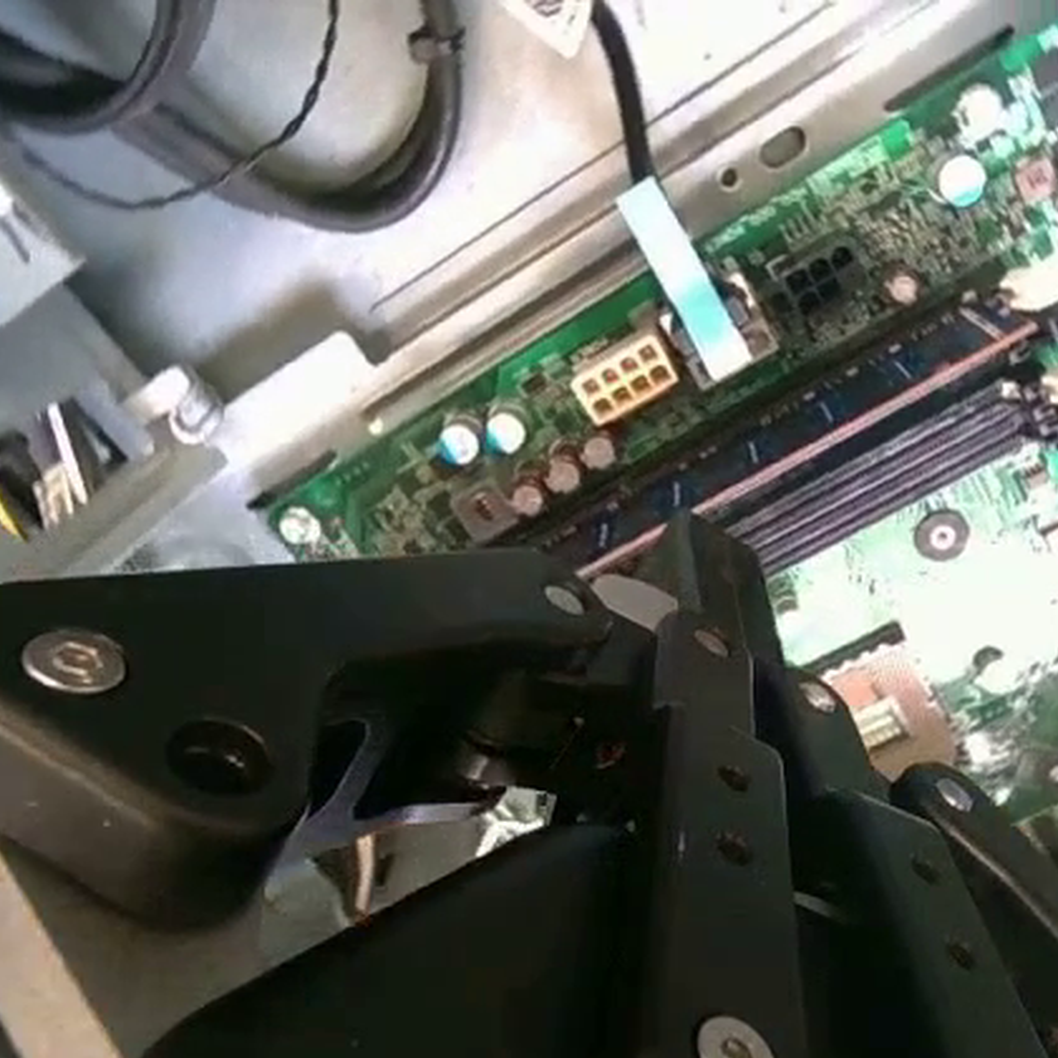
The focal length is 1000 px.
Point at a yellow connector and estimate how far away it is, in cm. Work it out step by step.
Pixel: (631, 376)
Opposite edges: (580, 404), (669, 353)
Apparent span = √((669 − 580)² + (404 − 353)²) = 103 px
True span ≈ 1.9 cm
Depth = focal length × true span ÷ apparent span = 1000 × 1.9 ÷ 103 = 18.4 cm
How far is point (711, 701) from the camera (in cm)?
10.6
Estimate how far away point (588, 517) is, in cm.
20.1
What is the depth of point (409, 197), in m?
0.19
